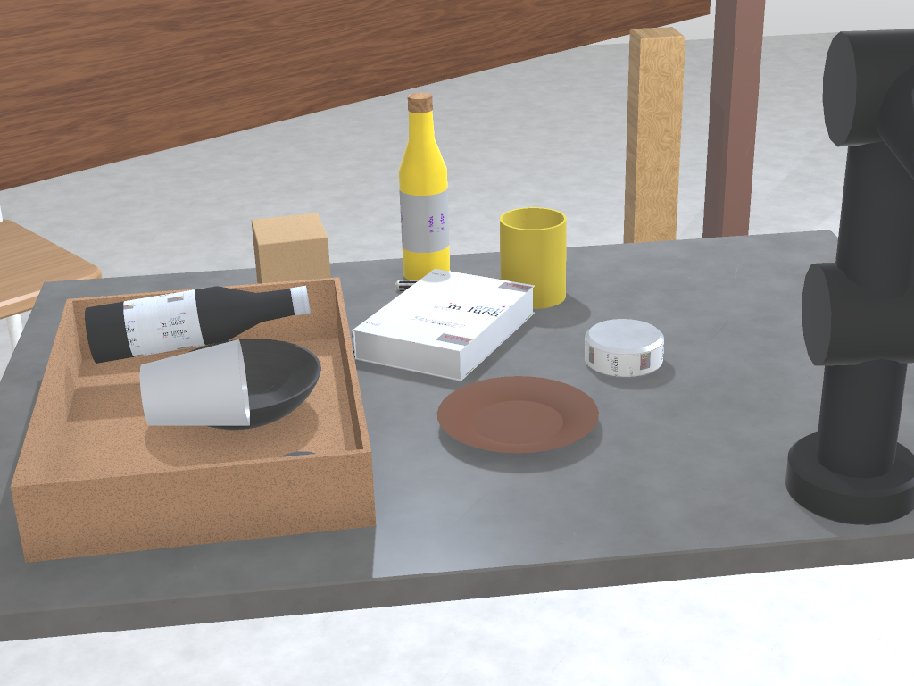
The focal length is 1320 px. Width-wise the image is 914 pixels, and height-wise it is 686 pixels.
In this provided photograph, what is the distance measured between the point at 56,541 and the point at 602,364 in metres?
0.59

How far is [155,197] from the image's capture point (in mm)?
4125

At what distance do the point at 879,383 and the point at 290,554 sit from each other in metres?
0.52

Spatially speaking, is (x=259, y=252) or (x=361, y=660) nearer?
(x=259, y=252)

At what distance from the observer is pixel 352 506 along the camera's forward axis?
114.6cm

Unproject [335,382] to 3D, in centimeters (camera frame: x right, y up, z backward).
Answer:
(-13.0, -4.2, -140.6)

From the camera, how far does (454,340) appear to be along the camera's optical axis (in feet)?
4.65

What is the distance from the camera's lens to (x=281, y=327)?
1493 mm

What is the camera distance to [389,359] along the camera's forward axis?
1443 millimetres

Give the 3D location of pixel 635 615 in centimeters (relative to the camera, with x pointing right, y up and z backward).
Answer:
(29.2, -44.5, -214.6)

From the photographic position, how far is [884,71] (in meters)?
0.98

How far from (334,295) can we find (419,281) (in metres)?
0.13

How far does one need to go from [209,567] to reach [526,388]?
1.335 feet

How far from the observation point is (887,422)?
3.683ft

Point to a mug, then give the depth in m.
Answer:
(535,252), 1.544 m

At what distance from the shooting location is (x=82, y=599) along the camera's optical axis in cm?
107.1

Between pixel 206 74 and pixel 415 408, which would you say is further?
pixel 206 74

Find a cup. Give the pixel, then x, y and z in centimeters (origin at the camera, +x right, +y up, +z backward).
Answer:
(197,388), at (-23.5, -4.1, -119.2)

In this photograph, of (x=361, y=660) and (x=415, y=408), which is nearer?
(x=415, y=408)
